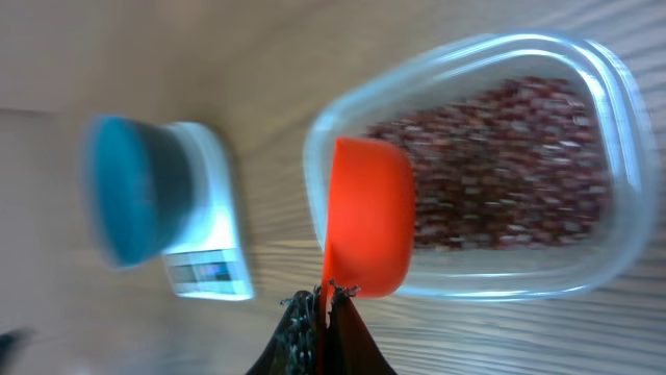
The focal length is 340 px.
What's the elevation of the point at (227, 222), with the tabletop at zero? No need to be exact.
20 mm.
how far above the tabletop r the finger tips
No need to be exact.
162 mm.
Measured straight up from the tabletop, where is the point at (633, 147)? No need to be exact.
17 mm.
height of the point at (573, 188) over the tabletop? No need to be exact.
36 mm.
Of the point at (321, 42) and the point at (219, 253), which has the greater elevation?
The point at (219, 253).
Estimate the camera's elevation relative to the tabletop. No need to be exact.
232 mm.
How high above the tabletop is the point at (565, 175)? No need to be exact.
35 mm.
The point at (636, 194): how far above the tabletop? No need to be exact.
21 mm.
